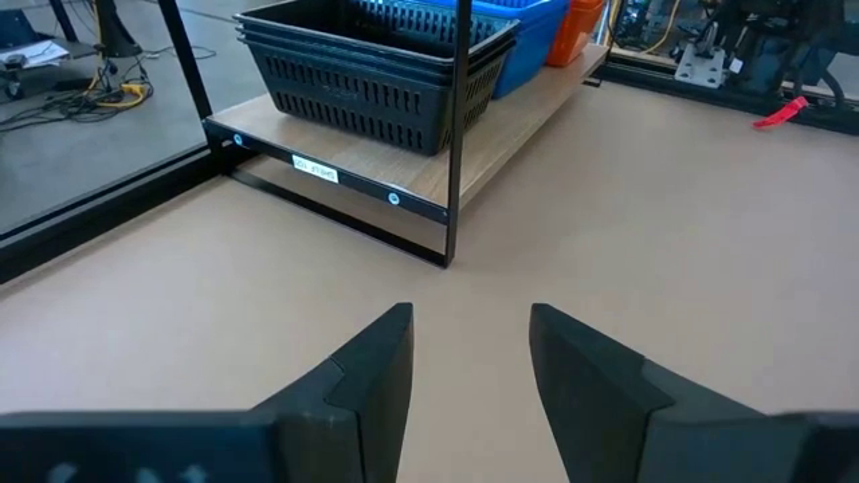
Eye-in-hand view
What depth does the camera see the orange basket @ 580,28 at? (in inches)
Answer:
17.7
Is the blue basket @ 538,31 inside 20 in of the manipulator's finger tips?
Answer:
Yes.
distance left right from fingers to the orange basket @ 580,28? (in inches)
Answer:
right 5.6
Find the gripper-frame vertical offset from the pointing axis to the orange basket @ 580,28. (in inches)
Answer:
up 4.5
